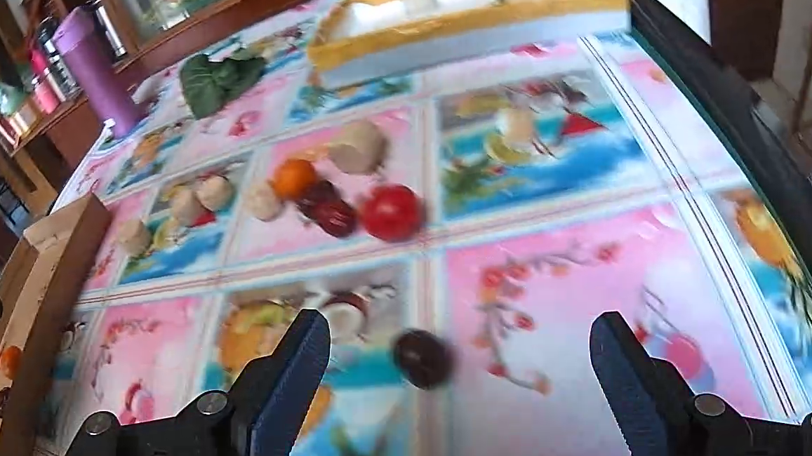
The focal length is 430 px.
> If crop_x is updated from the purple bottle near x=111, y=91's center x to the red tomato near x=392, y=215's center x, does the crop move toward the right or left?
right
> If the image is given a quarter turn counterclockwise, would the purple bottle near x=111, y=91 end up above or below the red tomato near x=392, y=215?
below
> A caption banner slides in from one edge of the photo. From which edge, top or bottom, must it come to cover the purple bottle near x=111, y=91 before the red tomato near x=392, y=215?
top
